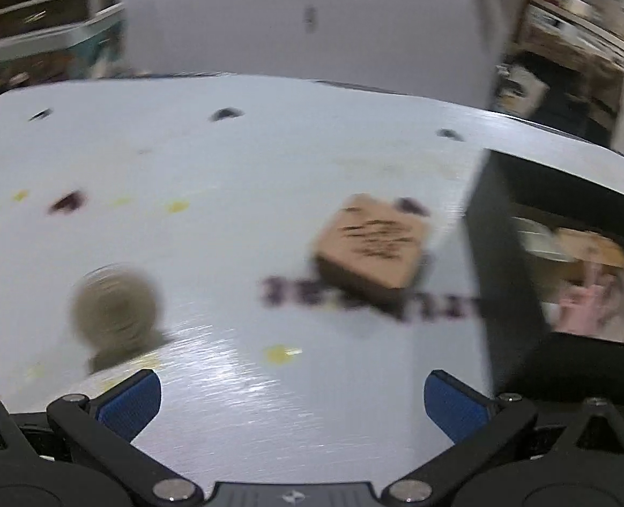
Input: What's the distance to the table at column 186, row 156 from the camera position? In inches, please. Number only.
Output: 13.3
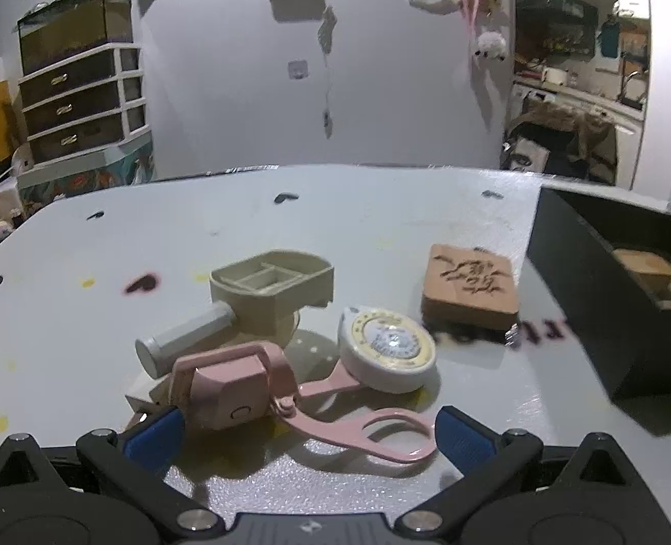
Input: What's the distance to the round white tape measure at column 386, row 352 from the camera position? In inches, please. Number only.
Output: 7.1
